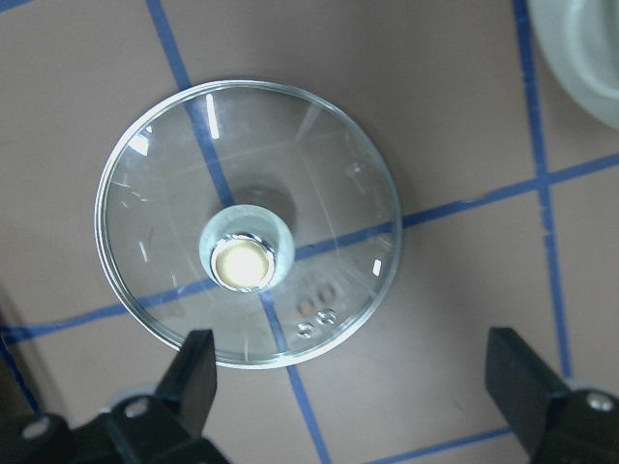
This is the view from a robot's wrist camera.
Q: Which way to the lid at 247,221 from the tool tip, left or right?
A: The lid at 247,221? left.
Q: how far away is the lid at 247,221 from the camera in this shot
A: Looks like 31.1 cm.
